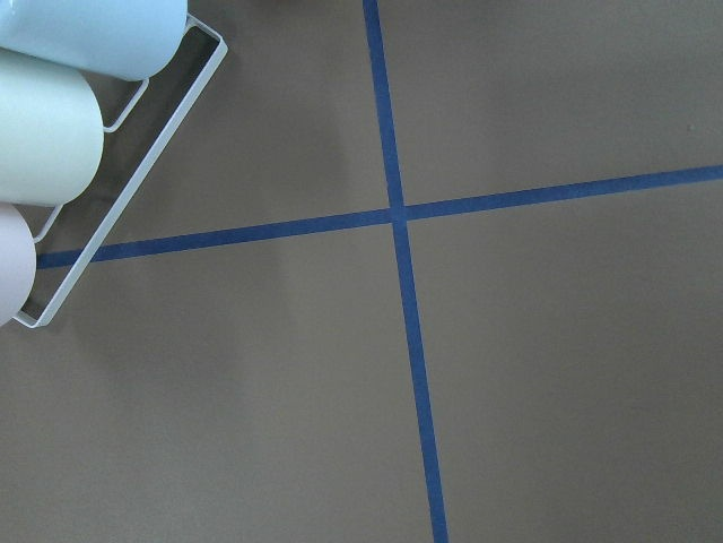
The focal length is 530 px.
1. Please estimate how far the surface at column 93, row 147 lies from the surface at column 586, row 502.
[A] 7.5in
[B] 14.6in
B
2. Determine the distance from the surface at column 426, row 61 to the surface at column 20, row 49.
[A] 9.1in
[B] 4.1in
A
3. From where this photo was taken, how far away is the surface at column 537, row 416?
[A] 13.9in
[B] 24.0in
[C] 8.1in
A
4. Any idea how far the surface at column 537, row 416 is from the surface at column 316, row 424?
[A] 11.4in
[B] 5.8in
B
5. How far does the surface at column 292, row 54 lie from the point of view of this shot?
[A] 29.0in
[B] 13.6in
B
6. what depth is the surface at column 20, row 49 at
[A] 5.3in
[B] 8.7in
[C] 3.2in
[D] 2.0in
B
7. How far is the surface at column 586, row 502 from where the picture was taken?
[A] 14.0in
[B] 8.7in
A
8. The surface at column 93, row 147 is how far from the camera?
[A] 10.1in
[B] 3.4in
[C] 5.9in
[D] 2.0in
A
